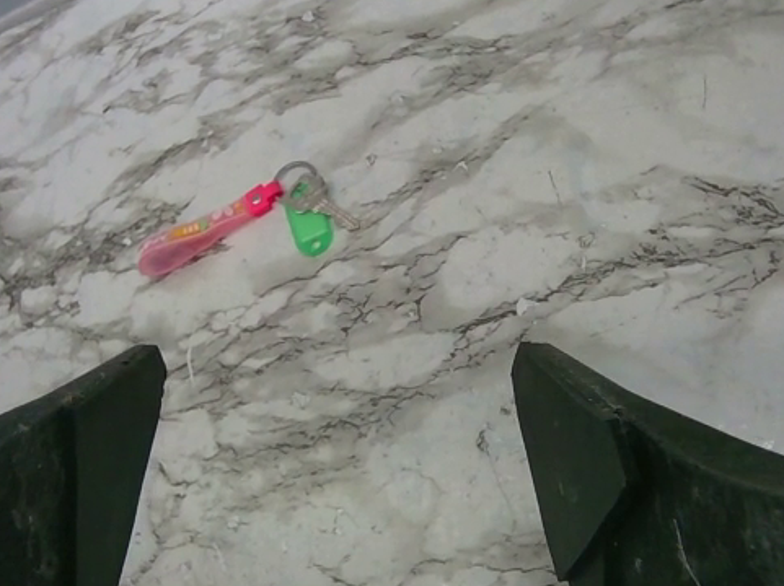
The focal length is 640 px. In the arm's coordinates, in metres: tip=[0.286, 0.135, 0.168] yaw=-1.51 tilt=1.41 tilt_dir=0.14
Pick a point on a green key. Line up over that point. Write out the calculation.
Green key: pixel (308, 231)
Where the gripper would land: (509, 480)
Gap right in the picture ≈ -0.098 m
Gap up in the picture ≈ 0.148 m
Picture right, in the arm's axes = (cos(yaw), sin(yaw)) = (cos(-1.51), sin(-1.51)) = (0.061, -0.998)
Picture up, in the arm's axes = (-sin(yaw), cos(yaw)) = (0.998, 0.061)
Move = gap right × picture right + gap up × picture up = -0.098 × (0.061, -0.998) + 0.148 × (0.998, 0.061) = (0.142, 0.107) m
Target = tip + move = (0.286, 0.135) + (0.142, 0.107) = (0.428, 0.242) m
Distance to move = √(0.142² + 0.107²) = 0.178 m
Lined up before the move (within 0.02 m)? 0.178 ≥ 0.02, so no
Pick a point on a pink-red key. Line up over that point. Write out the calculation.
Pink-red key: pixel (204, 238)
Where the gripper would land: (509, 480)
Gap right in the picture ≈ -0.170 m
Gap up in the picture ≈ 0.161 m
Picture right, in the arm's axes = (cos(yaw), sin(yaw)) = (cos(-1.51), sin(-1.51)) = (0.061, -0.998)
Picture up, in the arm's axes = (-sin(yaw), cos(yaw)) = (0.998, 0.061)
Move = gap right × picture right + gap up × picture up = -0.170 × (0.061, -0.998) + 0.161 × (0.998, 0.061) = (0.150, 0.179) m
Target = tip + move = (0.286, 0.135) + (0.150, 0.179) = (0.436, 0.314) m
Distance to move = √(0.150² + 0.179²) = 0.234 m
Lined up before the move (within 0.02 m)? 0.234 ≥ 0.02, so no
